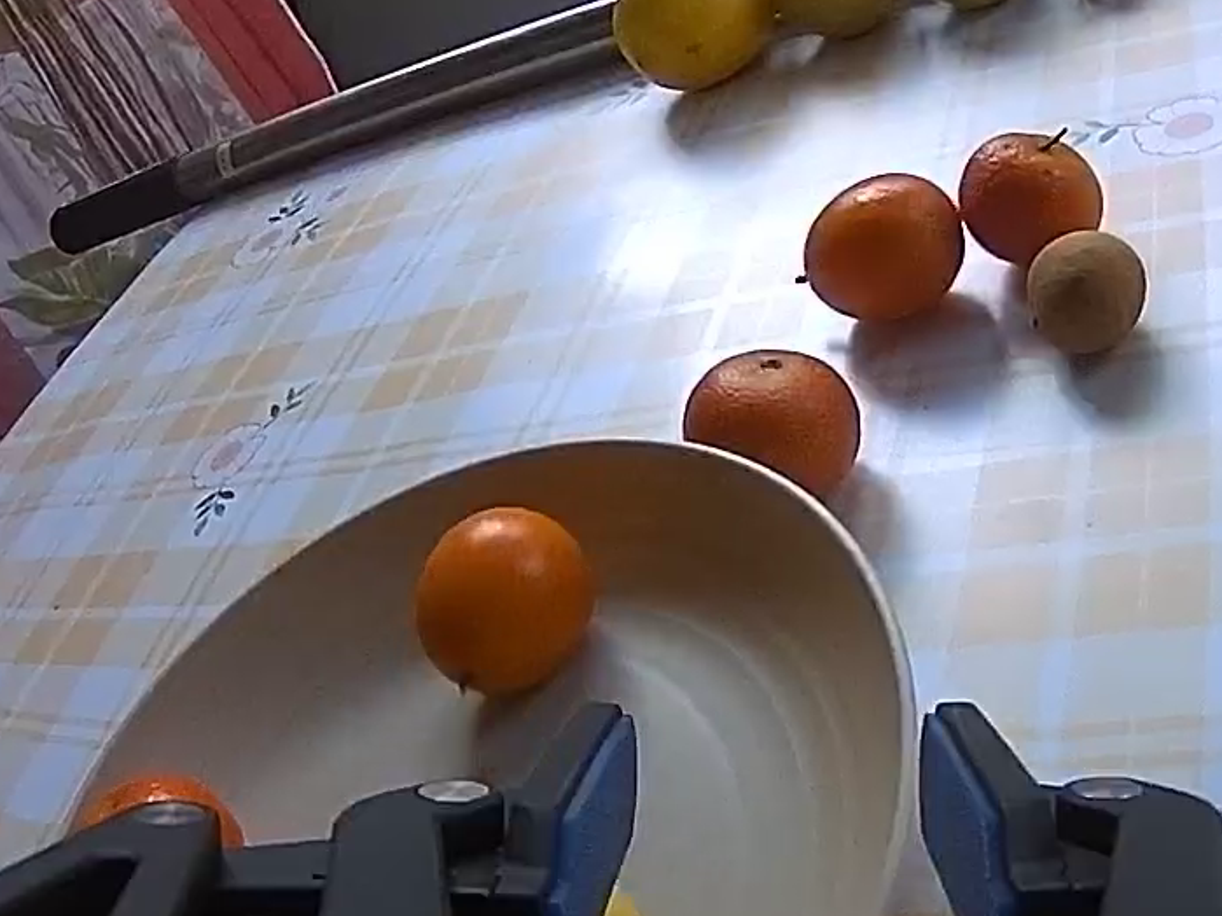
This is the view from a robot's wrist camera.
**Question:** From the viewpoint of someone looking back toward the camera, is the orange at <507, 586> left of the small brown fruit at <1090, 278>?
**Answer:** no

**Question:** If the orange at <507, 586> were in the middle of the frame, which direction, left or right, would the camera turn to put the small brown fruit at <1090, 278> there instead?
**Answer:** right

